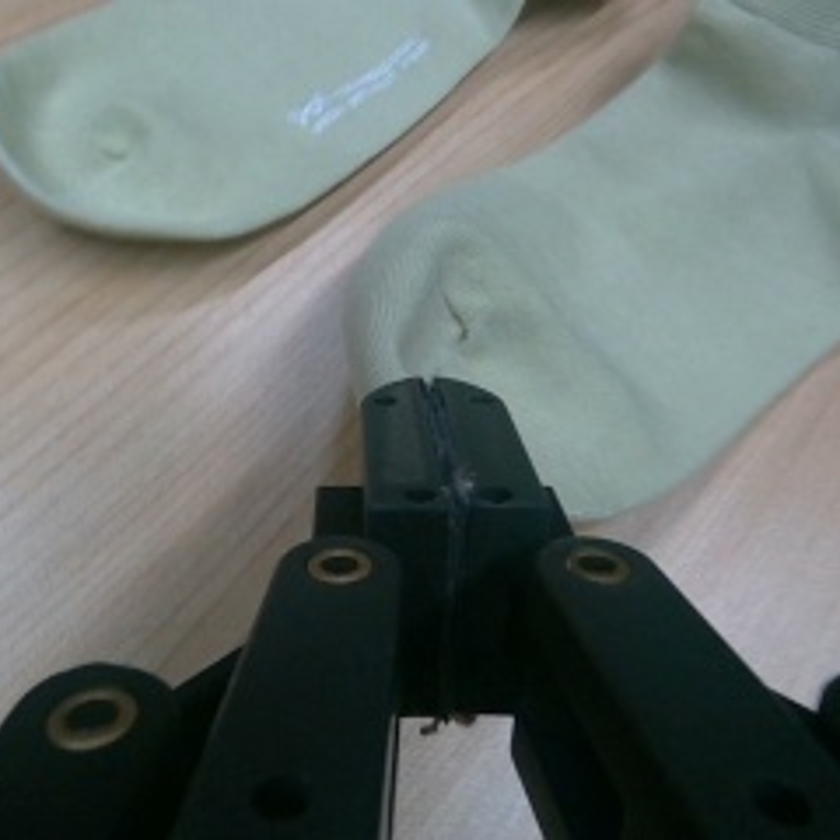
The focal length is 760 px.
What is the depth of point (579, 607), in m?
0.068
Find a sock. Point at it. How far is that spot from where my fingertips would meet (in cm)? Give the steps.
Where the fingertips would meet: at (418, 471), depth ≈ 11.4 cm
Sock: at (635, 278), depth ≈ 17.0 cm
Ahead = object depth - fingertip depth = 17.0 - 11.4 = 5.6 cm
Right of the fingertips ≈ 5.3 cm
Down from the fingertips ≈ -3.9 cm
Distance = √(ahead² + right² + down²) = √(5.6² + 5.3² + (-3.9)²) = 8.6 cm
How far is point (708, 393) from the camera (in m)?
0.161
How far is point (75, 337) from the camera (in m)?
0.154
